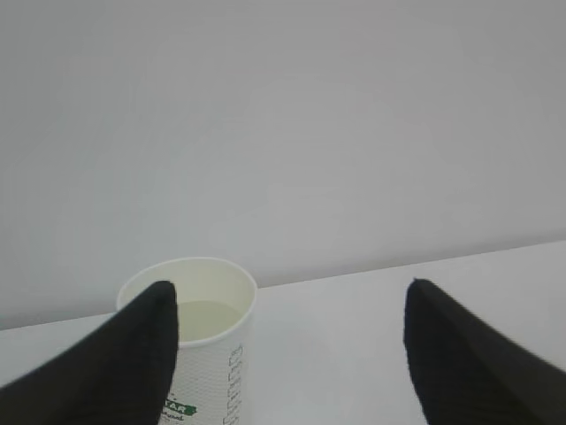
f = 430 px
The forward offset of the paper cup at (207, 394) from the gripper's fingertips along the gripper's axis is 0.096 metres.
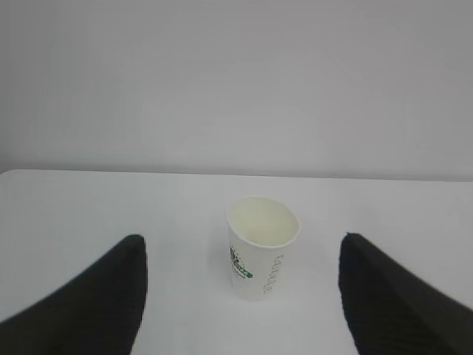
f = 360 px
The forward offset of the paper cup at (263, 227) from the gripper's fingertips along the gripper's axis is 0.320 metres.
